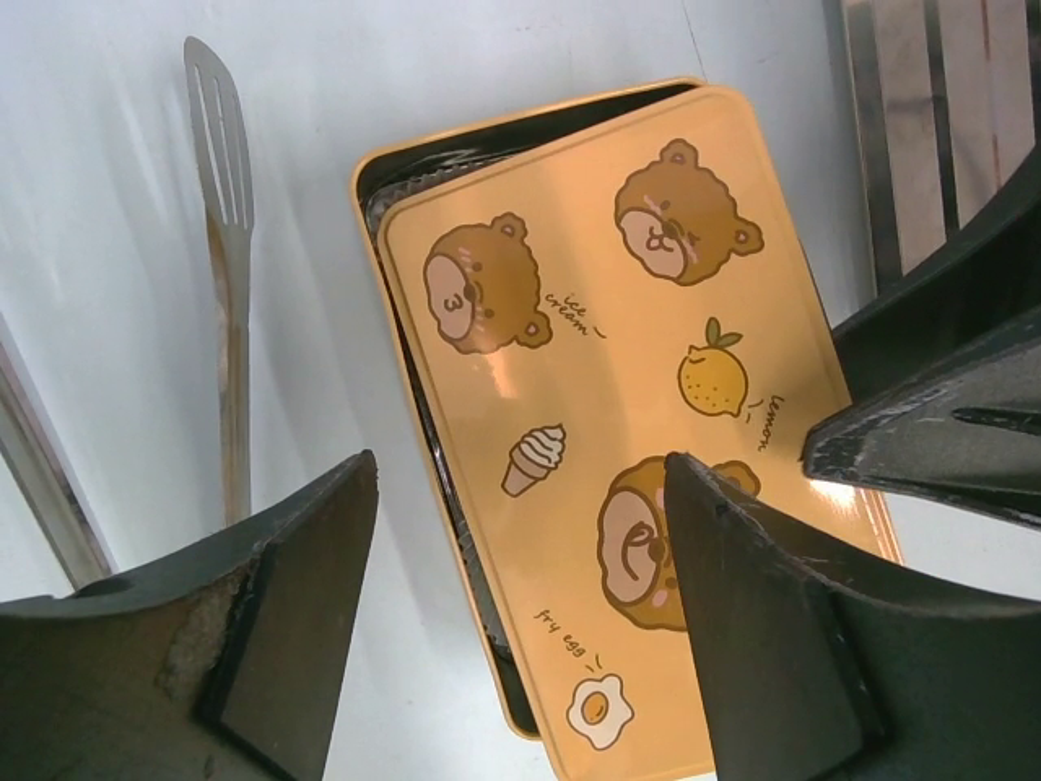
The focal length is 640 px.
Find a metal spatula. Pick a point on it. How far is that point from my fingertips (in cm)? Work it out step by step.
Where the fingertips would meet: pixel (518, 471), depth ≈ 14.9 cm
Metal spatula: pixel (220, 196), depth ≈ 21.9 cm
Ahead = object depth - fingertip depth = 21.9 - 14.9 = 7.0 cm
Right of the fingertips ≈ -10.4 cm
Down from the fingertips ≈ -8.7 cm
Straight-line distance = √(ahead² + right² + down²) = √(7.0² + (-10.4)² + (-8.7)²) = 15.3 cm
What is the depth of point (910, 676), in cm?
5.5
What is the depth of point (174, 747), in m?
0.069
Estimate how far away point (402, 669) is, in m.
0.247
